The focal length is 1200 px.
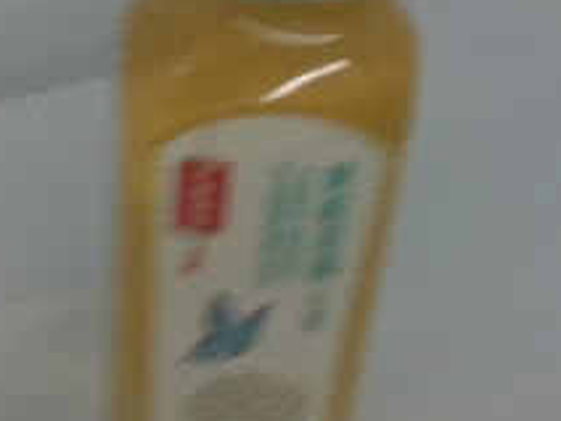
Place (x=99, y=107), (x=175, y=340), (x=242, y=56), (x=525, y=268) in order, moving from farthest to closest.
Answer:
(x=99, y=107), (x=525, y=268), (x=175, y=340), (x=242, y=56)

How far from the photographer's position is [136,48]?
0.233 m

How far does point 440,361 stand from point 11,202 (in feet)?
0.538

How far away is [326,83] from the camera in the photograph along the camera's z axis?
8.95 inches

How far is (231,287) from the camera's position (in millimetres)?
252

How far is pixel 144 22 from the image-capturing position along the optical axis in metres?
0.233

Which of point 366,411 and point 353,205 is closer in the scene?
point 353,205

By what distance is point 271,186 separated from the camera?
0.236m

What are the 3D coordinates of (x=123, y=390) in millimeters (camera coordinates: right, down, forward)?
(-37, 43, 282)

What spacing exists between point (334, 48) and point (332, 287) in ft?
0.179

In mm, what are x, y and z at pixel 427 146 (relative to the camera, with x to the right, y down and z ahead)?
(56, -24, 465)

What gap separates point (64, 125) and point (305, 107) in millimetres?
254

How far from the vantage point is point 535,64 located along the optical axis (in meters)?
0.511

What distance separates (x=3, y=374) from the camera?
1.193ft

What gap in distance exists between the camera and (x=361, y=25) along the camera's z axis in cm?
23.0

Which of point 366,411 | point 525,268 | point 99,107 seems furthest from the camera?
point 99,107

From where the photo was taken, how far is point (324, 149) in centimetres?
23.2

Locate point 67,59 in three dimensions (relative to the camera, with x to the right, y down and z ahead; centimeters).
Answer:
(-9.6, -6.8, 53.9)

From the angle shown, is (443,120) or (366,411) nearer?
(366,411)

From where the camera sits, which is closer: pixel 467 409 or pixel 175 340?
pixel 175 340

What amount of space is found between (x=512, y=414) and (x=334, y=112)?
161 mm

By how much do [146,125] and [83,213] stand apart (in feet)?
0.668

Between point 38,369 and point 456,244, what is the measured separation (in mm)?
149
